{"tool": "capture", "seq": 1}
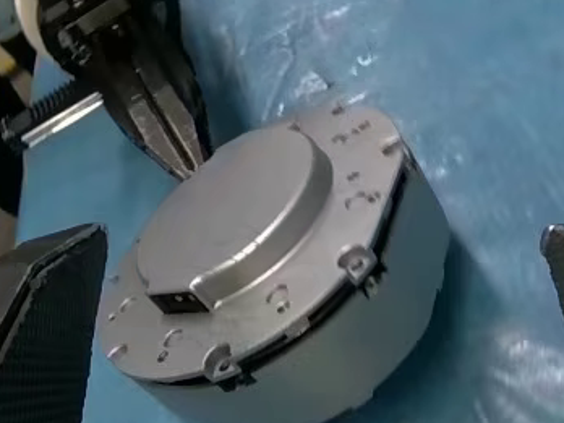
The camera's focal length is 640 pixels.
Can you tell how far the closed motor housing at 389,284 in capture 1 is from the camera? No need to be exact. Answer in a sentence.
It's roughly 6 in from the lens.

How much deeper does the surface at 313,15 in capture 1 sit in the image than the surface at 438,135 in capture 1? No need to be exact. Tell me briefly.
Just about 3 in.

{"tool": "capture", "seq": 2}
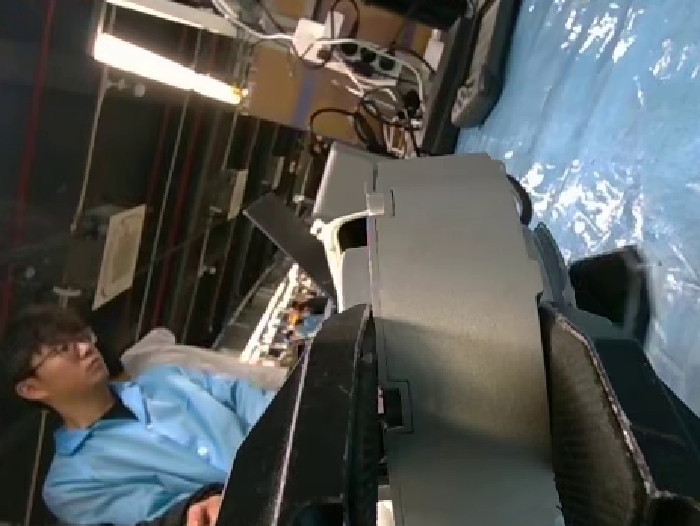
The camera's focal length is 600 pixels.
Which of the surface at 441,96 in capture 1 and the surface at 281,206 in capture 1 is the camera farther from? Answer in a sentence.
The surface at 441,96 in capture 1, it's more distant.

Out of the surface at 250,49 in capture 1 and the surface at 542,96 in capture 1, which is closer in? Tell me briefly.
The surface at 542,96 in capture 1.

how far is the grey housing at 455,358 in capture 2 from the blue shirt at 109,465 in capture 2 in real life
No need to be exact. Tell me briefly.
About 44 in, straight-line.

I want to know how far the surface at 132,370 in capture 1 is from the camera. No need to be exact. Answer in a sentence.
It's 6 in away.

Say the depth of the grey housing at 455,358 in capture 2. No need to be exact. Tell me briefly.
Approximately 3 in.

